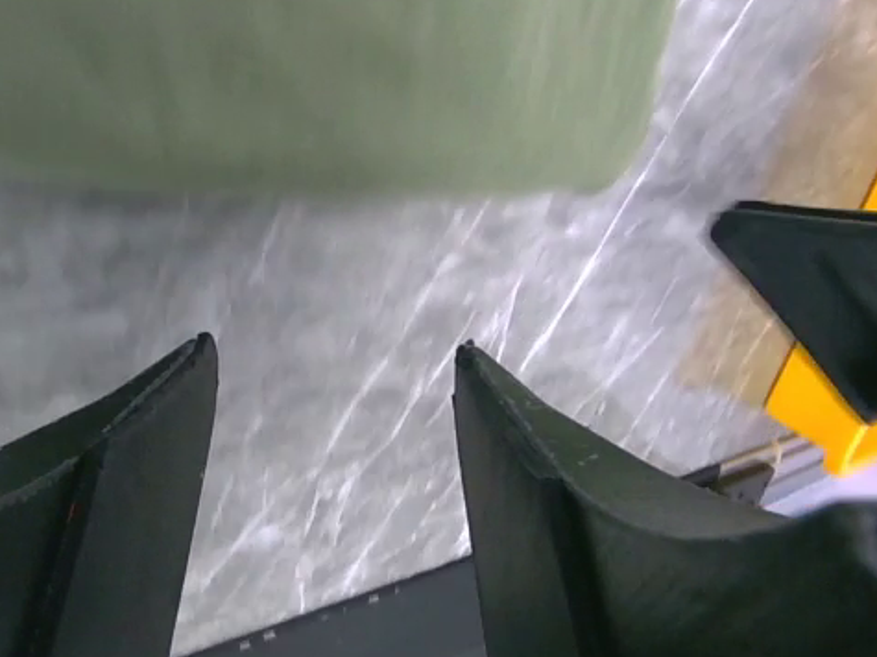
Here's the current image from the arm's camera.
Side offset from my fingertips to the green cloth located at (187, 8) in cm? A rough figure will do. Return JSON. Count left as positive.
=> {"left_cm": 3}
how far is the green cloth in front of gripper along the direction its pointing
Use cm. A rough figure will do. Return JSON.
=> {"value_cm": 6}
